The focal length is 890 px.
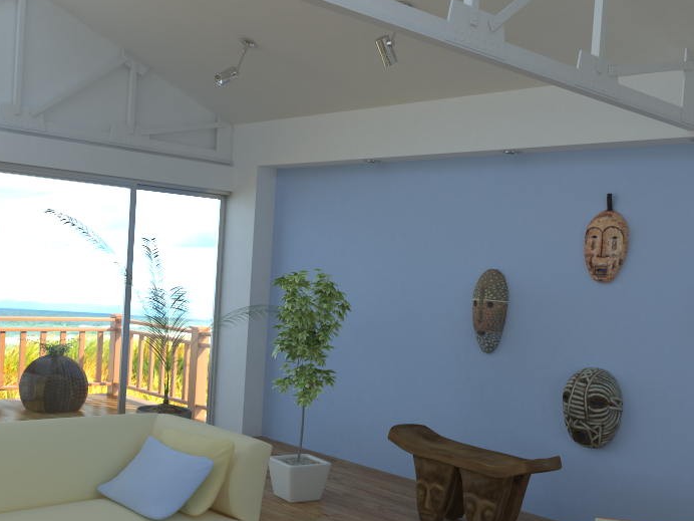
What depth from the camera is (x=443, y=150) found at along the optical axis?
5.78 metres

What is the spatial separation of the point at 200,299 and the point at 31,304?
146 cm

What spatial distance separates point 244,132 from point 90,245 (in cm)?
159

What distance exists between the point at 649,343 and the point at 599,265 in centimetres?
53

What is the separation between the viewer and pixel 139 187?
6900 millimetres

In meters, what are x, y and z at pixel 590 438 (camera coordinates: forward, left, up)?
(4.98, -1.37, -1.00)

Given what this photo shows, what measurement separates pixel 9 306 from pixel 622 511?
4.23m

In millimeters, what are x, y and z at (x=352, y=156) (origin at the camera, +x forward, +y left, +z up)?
(6387, -39, 741)

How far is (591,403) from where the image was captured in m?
4.94

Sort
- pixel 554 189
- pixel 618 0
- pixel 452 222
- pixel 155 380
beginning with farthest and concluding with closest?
1. pixel 155 380
2. pixel 452 222
3. pixel 554 189
4. pixel 618 0

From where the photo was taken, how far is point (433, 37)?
3.12 meters

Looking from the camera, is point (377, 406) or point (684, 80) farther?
point (377, 406)

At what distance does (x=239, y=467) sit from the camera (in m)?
3.73

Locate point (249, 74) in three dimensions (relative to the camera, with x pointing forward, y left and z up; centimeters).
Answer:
(642, 70, 132)

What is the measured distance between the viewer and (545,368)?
536 centimetres

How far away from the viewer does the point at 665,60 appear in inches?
182

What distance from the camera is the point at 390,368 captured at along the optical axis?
6.28 m

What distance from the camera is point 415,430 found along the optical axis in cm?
533

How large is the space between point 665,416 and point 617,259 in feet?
2.95

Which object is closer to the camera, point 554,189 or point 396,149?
point 554,189

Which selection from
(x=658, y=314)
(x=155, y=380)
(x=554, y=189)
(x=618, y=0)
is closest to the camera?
(x=618, y=0)

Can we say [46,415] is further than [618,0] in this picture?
Yes

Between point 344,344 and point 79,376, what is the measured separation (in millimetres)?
1981
